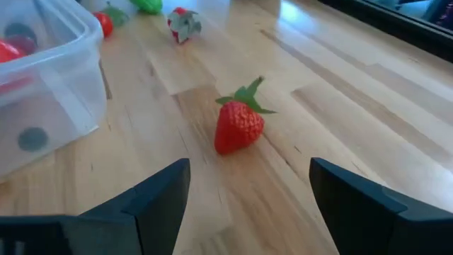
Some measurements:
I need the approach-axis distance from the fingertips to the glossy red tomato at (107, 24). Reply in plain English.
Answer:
Projected onto the approach axis, the distance from the fingertips to the glossy red tomato at (107, 24) comes to 0.184 metres.
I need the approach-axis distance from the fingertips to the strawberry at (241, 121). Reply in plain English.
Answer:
Projected onto the approach axis, the distance from the fingertips to the strawberry at (241, 121) comes to 0.034 metres.
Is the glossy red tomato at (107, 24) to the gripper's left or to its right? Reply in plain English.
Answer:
With respect to the fingers, the glossy red tomato at (107, 24) is located on the left.
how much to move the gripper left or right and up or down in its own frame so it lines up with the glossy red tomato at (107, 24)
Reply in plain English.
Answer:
To center the glossy red tomato at (107, 24) on the tool axis, the gripper moves 0.149 metres to the left and 0.075 metres up.
